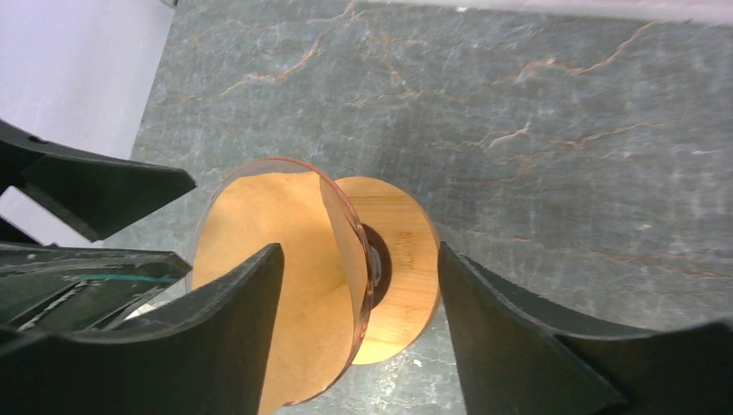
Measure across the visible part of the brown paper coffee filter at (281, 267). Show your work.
Actual span ≈ 10.4 cm
Endpoints: (231, 177), (341, 373)
Span in the image = sqrt((341 - 231)^2 + (373 - 177)^2) = 225 px
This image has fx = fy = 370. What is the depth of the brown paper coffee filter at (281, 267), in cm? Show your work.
Distance from the camera = focal length * actual span / span in the image = 370 * 10.4 / 225 = 17.1 cm
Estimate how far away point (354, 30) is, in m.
0.443
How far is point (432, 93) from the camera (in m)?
0.384
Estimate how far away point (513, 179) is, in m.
0.337
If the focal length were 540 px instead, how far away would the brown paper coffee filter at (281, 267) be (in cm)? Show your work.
Distance from the camera = focal length * actual span / span in the image = 540 * 10.4 / 225 = 25.0 cm
